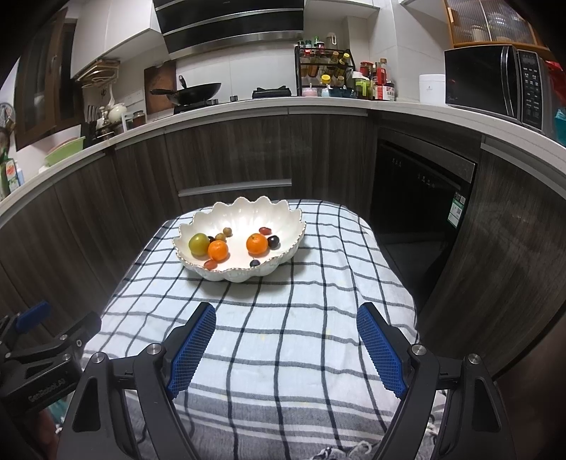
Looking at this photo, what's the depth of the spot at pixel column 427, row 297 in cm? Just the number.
58.6
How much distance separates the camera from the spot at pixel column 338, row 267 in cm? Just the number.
41.6
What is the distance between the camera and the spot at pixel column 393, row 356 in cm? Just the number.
7.0
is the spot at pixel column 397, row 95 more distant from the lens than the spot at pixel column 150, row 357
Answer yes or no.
yes
